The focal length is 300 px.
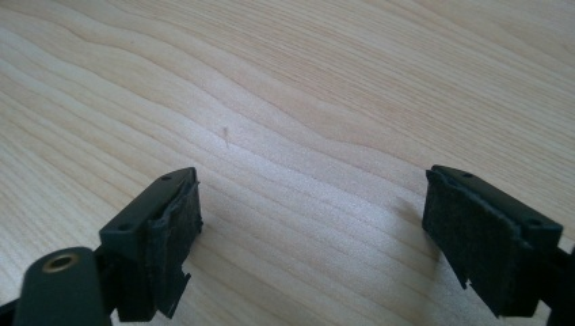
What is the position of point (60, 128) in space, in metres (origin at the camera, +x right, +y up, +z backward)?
(-0.096, 0.015, -0.124)

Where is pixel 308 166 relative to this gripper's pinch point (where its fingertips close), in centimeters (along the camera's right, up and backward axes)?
(0.0, 0.7, -0.8)

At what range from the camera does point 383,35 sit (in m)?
0.158

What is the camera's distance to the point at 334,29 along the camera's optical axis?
0.160 m

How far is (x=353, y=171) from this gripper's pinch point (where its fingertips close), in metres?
0.020

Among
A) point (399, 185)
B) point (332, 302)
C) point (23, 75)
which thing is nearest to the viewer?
point (332, 302)

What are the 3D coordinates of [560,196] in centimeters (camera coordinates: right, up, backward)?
(10.9, -1.3, -11.6)

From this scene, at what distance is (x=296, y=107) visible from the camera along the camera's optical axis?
134 millimetres

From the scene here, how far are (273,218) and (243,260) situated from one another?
0.018 metres

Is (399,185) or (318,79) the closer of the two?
(399,185)

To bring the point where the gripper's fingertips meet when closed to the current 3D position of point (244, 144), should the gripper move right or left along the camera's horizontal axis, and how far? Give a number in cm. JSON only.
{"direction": "left", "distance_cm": 2.6}

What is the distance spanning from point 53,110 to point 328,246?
0.131 m

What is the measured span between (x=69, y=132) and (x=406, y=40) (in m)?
0.168

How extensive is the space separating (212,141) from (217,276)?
54 mm

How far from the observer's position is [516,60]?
0.496ft

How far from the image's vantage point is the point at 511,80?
5.71 inches

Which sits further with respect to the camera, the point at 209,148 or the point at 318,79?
the point at 318,79

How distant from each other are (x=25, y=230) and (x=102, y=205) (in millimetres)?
26

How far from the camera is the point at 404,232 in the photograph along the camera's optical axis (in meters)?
0.109

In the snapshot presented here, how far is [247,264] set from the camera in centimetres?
10.2

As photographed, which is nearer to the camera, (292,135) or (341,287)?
(341,287)

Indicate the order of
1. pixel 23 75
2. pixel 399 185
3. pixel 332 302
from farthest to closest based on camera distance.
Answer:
1. pixel 23 75
2. pixel 399 185
3. pixel 332 302

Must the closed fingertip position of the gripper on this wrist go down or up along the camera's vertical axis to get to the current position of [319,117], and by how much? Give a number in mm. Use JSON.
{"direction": "up", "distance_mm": 29}

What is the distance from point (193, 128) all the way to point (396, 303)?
103 mm

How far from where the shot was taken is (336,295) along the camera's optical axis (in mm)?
98

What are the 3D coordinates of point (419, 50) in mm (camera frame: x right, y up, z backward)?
(70, 59, -153)

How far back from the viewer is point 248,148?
12.3cm
